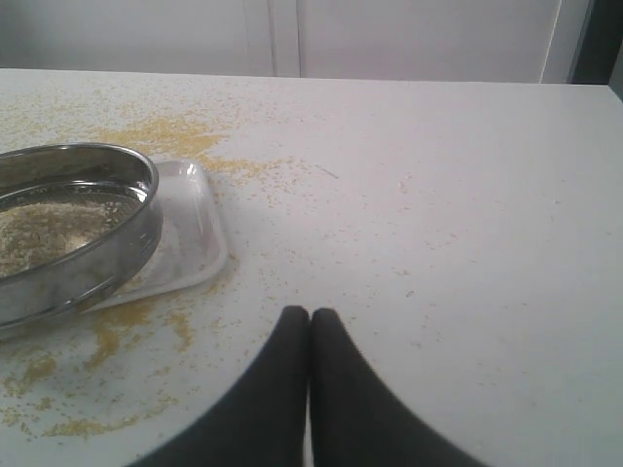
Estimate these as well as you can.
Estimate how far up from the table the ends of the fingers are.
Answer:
approximately 161 mm
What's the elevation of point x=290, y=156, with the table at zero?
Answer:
approximately 0 mm
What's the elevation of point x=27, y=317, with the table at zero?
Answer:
approximately 28 mm
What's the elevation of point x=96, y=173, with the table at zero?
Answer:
approximately 29 mm
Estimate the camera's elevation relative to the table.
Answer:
approximately 257 mm
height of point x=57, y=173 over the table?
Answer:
approximately 31 mm
